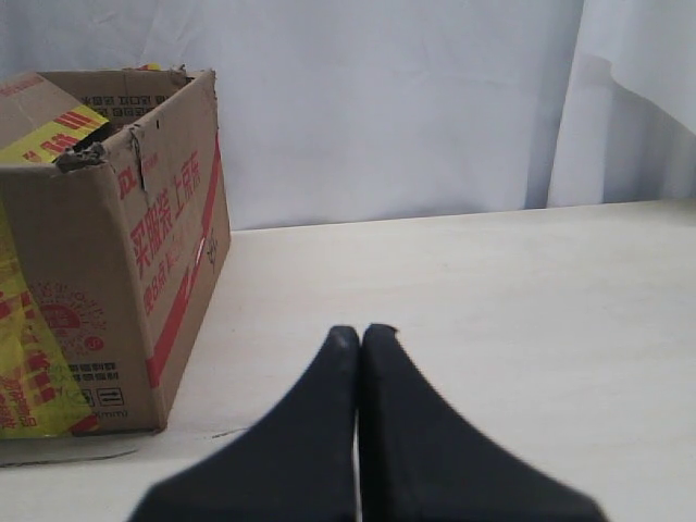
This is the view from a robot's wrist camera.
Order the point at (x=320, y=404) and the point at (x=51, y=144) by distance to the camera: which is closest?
I'd say the point at (x=320, y=404).
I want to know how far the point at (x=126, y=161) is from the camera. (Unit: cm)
The depth is 29.6cm.
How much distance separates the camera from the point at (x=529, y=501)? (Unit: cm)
Around 5.5cm.
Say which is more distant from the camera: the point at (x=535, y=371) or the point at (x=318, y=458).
It's the point at (x=535, y=371).
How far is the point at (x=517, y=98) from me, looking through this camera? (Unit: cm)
I'd estimate 64.4cm.
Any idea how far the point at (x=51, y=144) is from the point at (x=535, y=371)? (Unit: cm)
roughly 39.8cm
